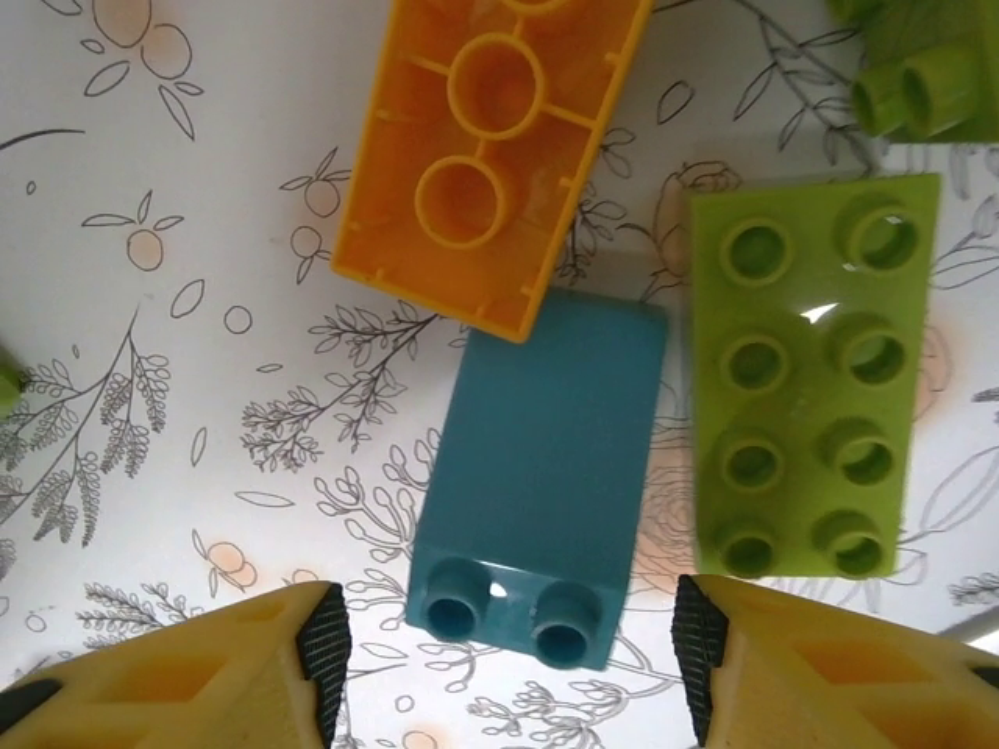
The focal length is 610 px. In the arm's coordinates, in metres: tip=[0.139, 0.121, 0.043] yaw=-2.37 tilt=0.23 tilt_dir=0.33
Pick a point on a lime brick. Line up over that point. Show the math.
Lime brick: at (812, 390)
Going straight down, the gripper lands at: (511, 606)
Offset right in the image ~ 0.042 m
Offset up in the image ~ 0.032 m
Image right, in the arm's axes = (cos(yaw), sin(yaw)) = (cos(-2.37), sin(-2.37)) = (-0.717, -0.697)
Image up, in the arm's axes = (-sin(yaw), cos(yaw)) = (0.697, -0.717)
Move = offset right * image right + offset up * image up = 0.042 * (-0.717, -0.697) + 0.032 * (0.697, -0.717) = (-0.008, -0.052) m
New position = tip + move = (0.139, 0.121) + (-0.008, -0.052) = (0.131, 0.069) m
Length of the move = sqrt((-0.008)**2 + (-0.052)**2) = 0.053 m
Lined up already (within 0.02 m)? 0.053 >= 0.02, so no
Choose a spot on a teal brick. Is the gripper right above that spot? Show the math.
Teal brick: at (539, 470)
Going straight down, the gripper lands at: (511, 606)
Offset right in the image ~ 0.003 m
Offset up in the image ~ 0.021 m
Image right, in the arm's axes = (cos(yaw), sin(yaw)) = (cos(-2.37), sin(-2.37)) = (-0.717, -0.697)
Image up, in the arm's axes = (-sin(yaw), cos(yaw)) = (0.697, -0.717)
Move = offset right * image right + offset up * image up = 0.003 * (-0.717, -0.697) + 0.021 * (0.697, -0.717) = (0.012, -0.017) m
New position = tip + move = (0.139, 0.121) + (0.012, -0.017) = (0.151, 0.104) m
Length of the move = sqrt(0.012**2 + (-0.017)**2) = 0.021 m
Lined up (within 0.02 m)? 0.021 >= 0.02, so no
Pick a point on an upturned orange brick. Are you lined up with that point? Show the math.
Upturned orange brick: at (492, 156)
Going straight down, the gripper lands at: (511, 606)
Offset right in the image ~ -0.004 m
Offset up in the image ~ 0.064 m
Image right, in the arm's axes = (cos(yaw), sin(yaw)) = (cos(-2.37), sin(-2.37)) = (-0.717, -0.697)
Image up, in the arm's axes = (-sin(yaw), cos(yaw)) = (0.697, -0.717)
Move = offset right * image right + offset up * image up = -0.004 * (-0.717, -0.697) + 0.064 * (0.697, -0.717) = (0.047, -0.043) m
New position = tip + move = (0.139, 0.121) + (0.047, -0.043) = (0.186, 0.078) m
Length of the move = sqrt(0.047**2 + (-0.043)**2) = 0.064 m
Lined up (within 0.02 m)? 0.064 >= 0.02, so no
